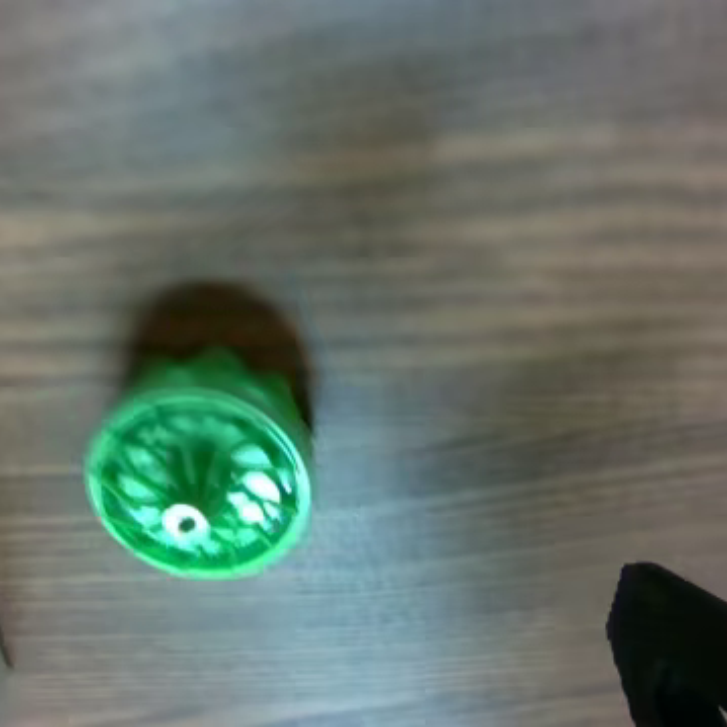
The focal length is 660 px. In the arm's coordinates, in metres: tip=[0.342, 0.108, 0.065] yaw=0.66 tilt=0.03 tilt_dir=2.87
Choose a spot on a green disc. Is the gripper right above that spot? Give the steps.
Green disc: pixel (199, 466)
Where the gripper would land: (294, 427)
Offset right in the image ≈ -0.020 m
Offset up in the image ≈ -0.008 m
Image right, in the arm's axes = (cos(yaw), sin(yaw)) = (cos(0.66), sin(0.66)) = (0.790, 0.613)
Image up, in the arm's axes = (-sin(yaw), cos(yaw)) = (-0.613, 0.790)
Move = offset right * image right + offset up * image up = -0.020 * (0.790, 0.613) + (-0.008) * (-0.613, 0.790) = (-0.011, -0.019) m
Goal = tip + move = (0.342, 0.108) + (-0.011, -0.019) = (0.331, 0.089) m
Length of the move = sqrt((-0.011)^2 + (-0.019)^2) = 0.022 m
Lined up (within 0.02 m)? 0.022 >= 0.02, so no
